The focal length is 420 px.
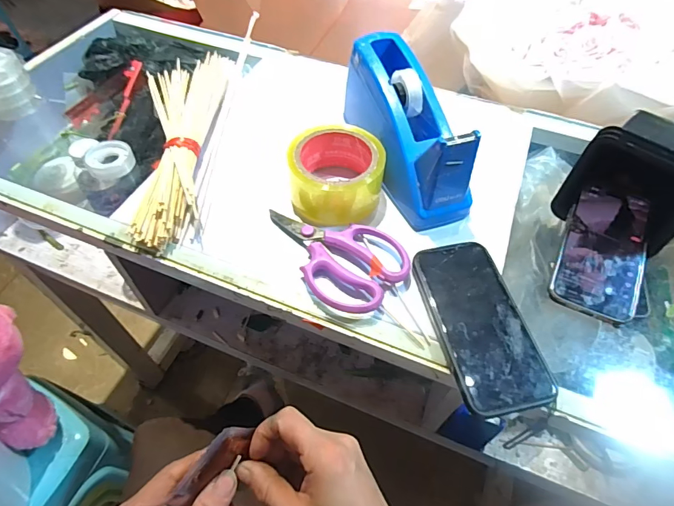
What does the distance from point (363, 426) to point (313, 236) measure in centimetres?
74.5

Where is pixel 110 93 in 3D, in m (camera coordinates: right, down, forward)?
(-0.353, -0.249, 0.655)

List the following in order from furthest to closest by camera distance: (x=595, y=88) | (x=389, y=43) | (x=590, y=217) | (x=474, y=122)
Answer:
(x=595, y=88), (x=474, y=122), (x=389, y=43), (x=590, y=217)

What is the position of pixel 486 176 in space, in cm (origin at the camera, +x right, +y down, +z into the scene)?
(17.8, -9.0, 49.9)

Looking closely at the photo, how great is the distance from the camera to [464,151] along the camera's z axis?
385mm

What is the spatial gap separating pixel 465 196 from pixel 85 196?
0.535 m

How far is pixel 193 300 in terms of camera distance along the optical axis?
57.2cm

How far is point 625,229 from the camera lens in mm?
420

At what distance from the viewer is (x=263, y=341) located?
0.540 m

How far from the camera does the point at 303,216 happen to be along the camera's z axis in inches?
17.83

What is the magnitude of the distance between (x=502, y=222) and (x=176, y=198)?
347 millimetres

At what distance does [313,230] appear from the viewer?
0.425 m

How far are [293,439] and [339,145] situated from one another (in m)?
0.314

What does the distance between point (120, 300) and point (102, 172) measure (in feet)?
0.637

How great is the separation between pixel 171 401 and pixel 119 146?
81.7 cm

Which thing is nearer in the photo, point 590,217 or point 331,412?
point 590,217

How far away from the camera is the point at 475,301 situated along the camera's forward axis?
1.249 ft

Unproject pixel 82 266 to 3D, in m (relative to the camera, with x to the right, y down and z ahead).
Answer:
(-0.368, 0.020, 0.608)

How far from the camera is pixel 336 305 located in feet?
1.225

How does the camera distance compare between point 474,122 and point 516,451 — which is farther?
point 474,122

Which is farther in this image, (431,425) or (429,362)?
(431,425)

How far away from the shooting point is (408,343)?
371 mm

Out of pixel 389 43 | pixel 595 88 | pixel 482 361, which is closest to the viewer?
pixel 482 361
